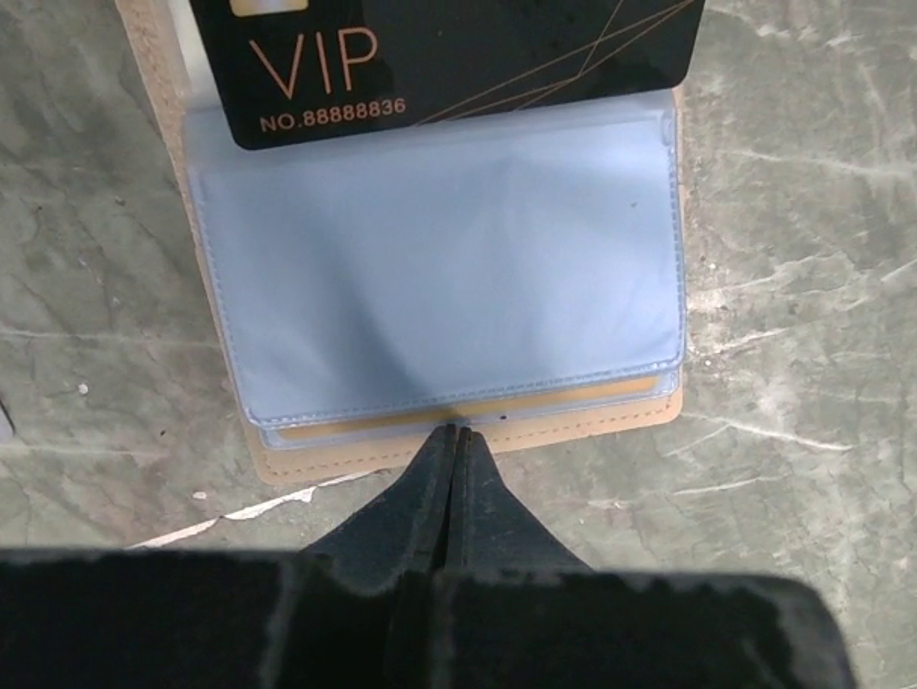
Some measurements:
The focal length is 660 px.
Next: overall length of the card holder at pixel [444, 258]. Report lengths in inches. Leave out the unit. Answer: 3.7
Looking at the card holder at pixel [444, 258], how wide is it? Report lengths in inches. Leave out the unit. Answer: 2.2
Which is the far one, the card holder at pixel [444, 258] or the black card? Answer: card holder
